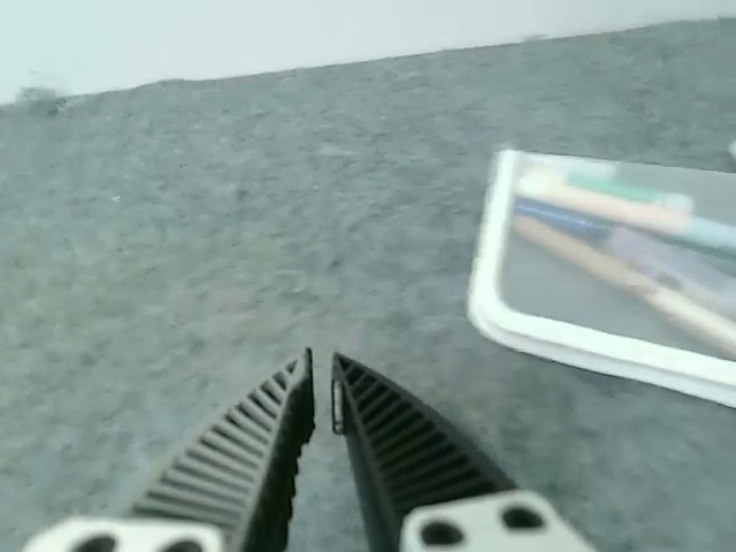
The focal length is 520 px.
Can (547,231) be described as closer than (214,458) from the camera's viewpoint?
No

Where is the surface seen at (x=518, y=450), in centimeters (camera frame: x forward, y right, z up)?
(18.6, 5.3, -6.0)

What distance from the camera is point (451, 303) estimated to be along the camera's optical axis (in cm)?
22.5

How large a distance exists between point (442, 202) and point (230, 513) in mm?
204

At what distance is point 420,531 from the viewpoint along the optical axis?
73 millimetres

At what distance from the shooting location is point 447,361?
0.21m

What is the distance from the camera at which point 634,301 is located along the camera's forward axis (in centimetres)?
21.7

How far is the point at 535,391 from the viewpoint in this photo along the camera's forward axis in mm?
199

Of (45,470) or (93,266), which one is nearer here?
(45,470)

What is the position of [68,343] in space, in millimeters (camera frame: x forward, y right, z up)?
(231, -133, -27)

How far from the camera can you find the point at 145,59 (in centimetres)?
43.3

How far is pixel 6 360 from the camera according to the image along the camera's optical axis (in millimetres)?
225

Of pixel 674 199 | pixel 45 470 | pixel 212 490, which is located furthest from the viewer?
pixel 674 199

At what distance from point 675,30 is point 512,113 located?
0.504 ft

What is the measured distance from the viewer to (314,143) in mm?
298

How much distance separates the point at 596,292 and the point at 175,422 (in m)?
0.18

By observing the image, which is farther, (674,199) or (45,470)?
(674,199)

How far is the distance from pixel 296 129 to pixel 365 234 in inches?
3.74

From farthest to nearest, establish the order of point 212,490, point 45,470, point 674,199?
point 674,199, point 45,470, point 212,490

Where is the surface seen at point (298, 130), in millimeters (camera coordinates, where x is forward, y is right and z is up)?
(307, -41, 89)

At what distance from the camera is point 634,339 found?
0.20 metres

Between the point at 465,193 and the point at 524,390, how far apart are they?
10.7cm

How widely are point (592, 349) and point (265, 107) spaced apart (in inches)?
9.31
